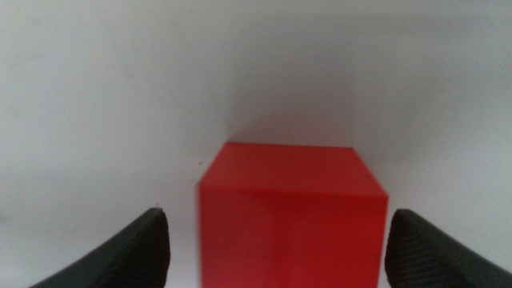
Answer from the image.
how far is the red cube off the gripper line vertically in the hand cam 1.6 centimetres up.
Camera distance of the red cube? 10.3 centimetres.
